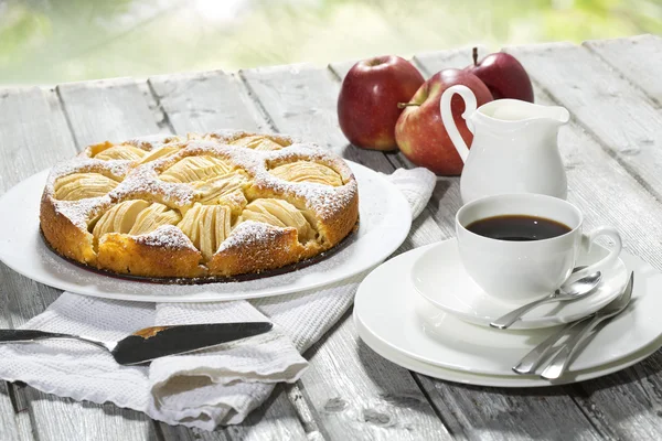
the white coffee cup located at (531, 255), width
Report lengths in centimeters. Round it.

8 centimeters

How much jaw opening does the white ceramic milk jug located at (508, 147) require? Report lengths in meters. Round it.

0.10 meters

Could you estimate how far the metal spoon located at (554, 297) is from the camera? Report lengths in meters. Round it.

1.02 meters

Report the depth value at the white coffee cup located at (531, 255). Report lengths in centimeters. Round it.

101 centimeters

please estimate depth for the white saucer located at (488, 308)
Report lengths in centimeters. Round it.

104 centimeters

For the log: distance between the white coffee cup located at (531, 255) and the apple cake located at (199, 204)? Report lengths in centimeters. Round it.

30 centimeters

